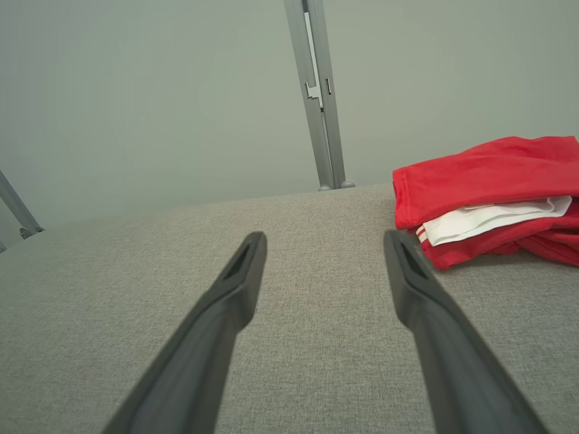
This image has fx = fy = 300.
What distance separates pixel <91, 263> from the camera?
A) 0.41 m
B) 0.19 m
C) 0.04 m
D) 0.09 m
A
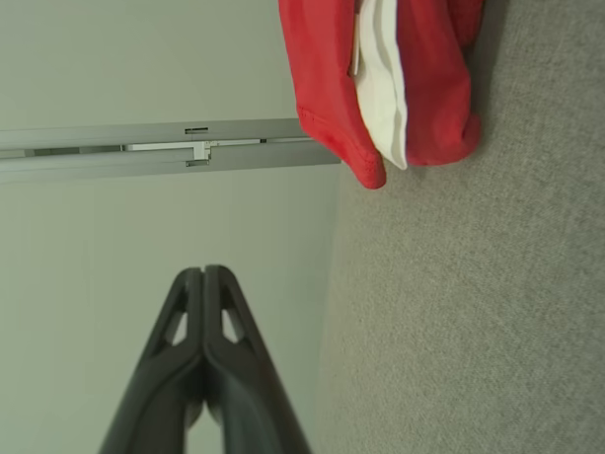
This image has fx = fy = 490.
What distance separates pixel <64, 281> from the camera?
A) 0.67 m
B) 4.48 m
C) 1.26 m
D) 2.37 m
A
